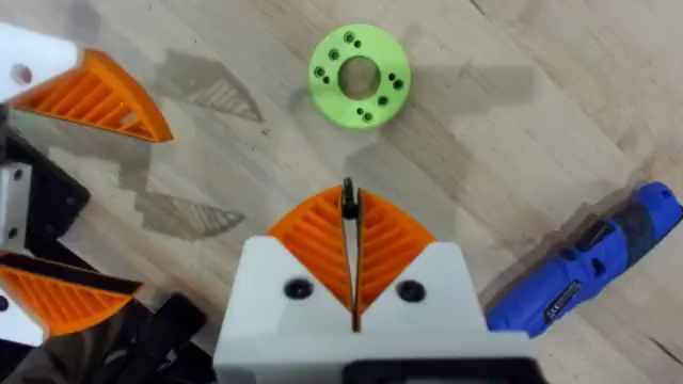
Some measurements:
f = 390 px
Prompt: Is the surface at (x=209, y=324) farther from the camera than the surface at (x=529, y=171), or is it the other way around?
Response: surface at (x=209, y=324)

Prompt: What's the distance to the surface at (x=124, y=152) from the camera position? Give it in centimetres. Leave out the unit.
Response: 39

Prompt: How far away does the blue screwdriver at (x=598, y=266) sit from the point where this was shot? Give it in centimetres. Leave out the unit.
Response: 35

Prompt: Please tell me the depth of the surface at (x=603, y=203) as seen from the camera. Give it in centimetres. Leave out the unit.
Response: 37

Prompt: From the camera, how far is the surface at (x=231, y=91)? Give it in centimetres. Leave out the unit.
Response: 36

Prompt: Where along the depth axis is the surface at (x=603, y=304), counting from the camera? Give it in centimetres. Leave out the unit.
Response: 40

